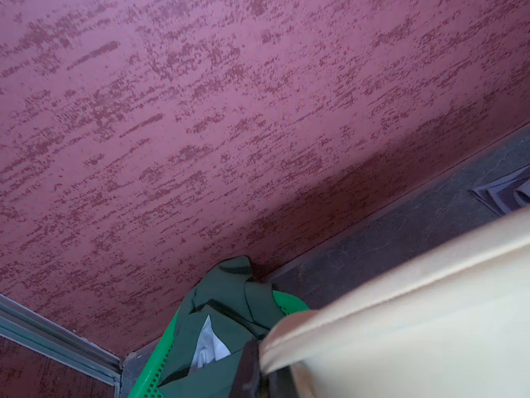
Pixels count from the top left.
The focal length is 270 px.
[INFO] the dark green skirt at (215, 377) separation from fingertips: 15.0 in
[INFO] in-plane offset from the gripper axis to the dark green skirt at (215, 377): left 2.9 in, down 12.7 in
